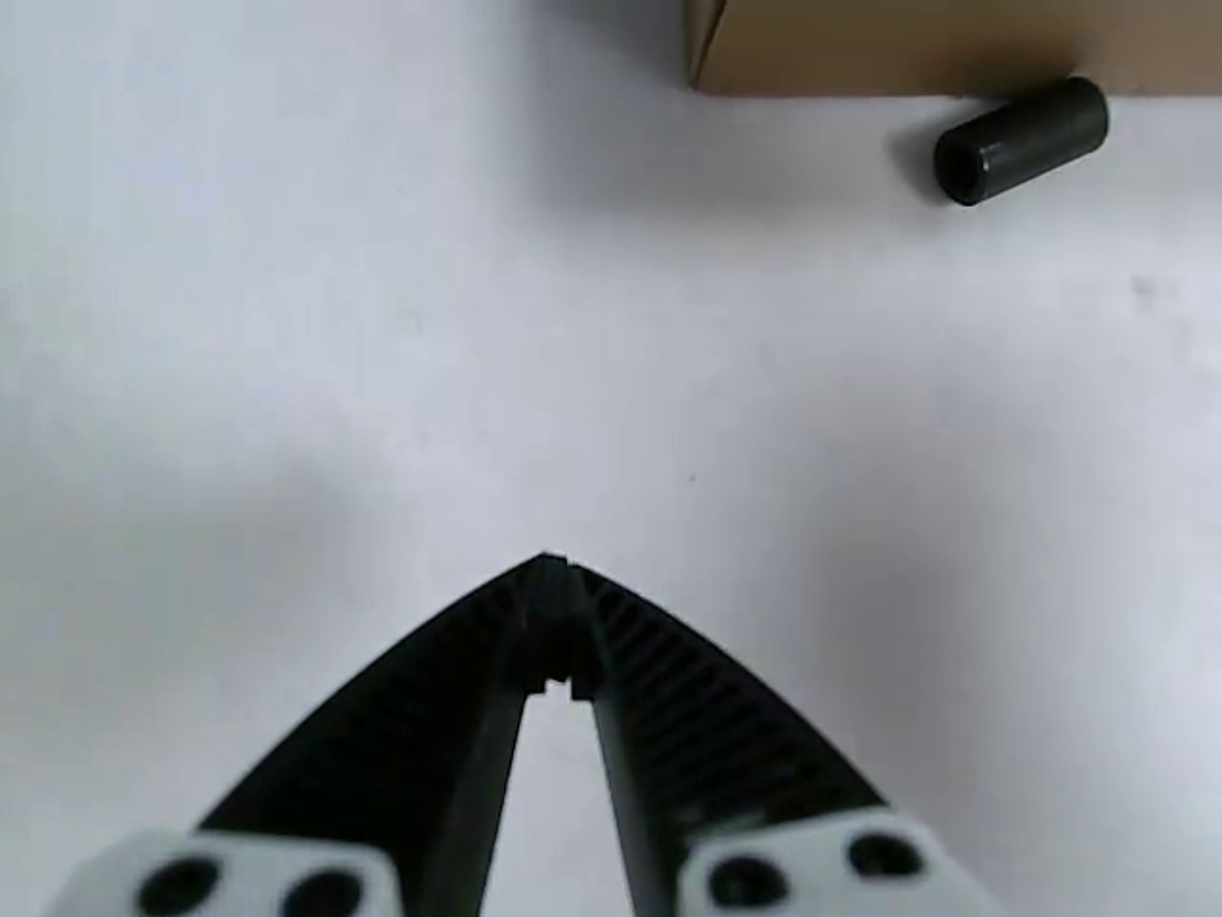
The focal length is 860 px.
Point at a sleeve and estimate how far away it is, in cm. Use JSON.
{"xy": [1018, 142], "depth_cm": 19.1}
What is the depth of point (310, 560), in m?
0.181
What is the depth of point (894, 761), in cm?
18.5
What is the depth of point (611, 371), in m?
0.192
